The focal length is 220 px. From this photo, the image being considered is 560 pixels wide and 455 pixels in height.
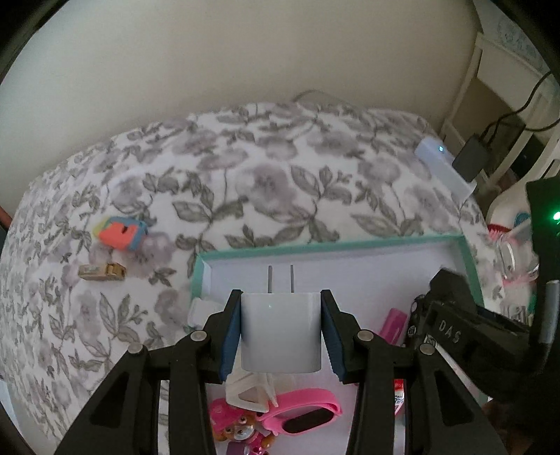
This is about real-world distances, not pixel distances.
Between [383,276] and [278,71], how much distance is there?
37.9 cm

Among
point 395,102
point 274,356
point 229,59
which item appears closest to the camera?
point 274,356

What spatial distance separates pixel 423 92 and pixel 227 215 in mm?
487

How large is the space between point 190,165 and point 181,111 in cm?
19.7

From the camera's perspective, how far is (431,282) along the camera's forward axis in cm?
16.9

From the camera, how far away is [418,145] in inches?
10.46

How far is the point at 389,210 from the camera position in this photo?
23.3 cm

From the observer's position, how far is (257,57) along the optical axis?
28.0cm

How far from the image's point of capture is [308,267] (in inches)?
7.96

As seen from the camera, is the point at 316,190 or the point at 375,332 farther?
the point at 316,190

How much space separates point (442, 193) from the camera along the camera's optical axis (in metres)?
0.247

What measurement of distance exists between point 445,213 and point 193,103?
482 millimetres

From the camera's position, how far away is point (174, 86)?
1.003 ft

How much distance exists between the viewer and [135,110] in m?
0.326

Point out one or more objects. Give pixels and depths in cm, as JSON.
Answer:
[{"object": "floral blanket", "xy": [262, 182], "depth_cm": 25.2}, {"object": "white charger", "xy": [281, 332], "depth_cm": 9.1}, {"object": "small clip", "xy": [102, 272], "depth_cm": 18.6}, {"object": "colorful eraser", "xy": [120, 233], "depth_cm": 20.6}]

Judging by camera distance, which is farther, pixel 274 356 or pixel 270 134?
pixel 270 134

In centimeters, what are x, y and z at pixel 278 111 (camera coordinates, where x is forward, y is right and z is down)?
(32.3, -0.2, -22.1)

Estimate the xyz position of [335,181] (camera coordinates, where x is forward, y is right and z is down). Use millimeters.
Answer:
(250, 69, -72)
